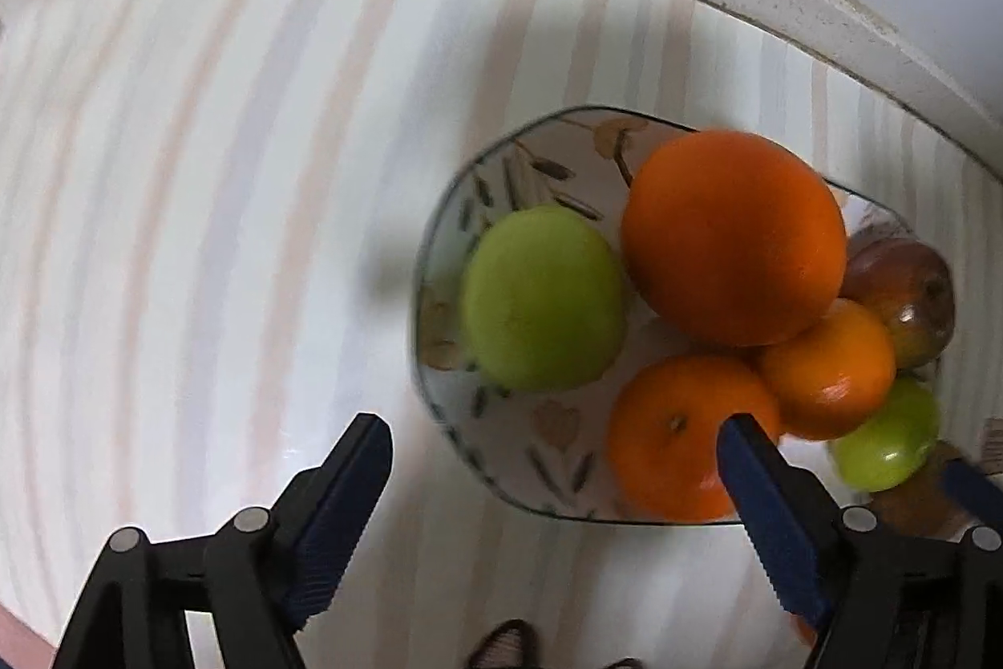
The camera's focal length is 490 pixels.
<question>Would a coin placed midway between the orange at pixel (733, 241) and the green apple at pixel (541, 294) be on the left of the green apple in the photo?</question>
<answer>no</answer>
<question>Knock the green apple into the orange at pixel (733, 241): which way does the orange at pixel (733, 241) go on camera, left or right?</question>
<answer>right</answer>
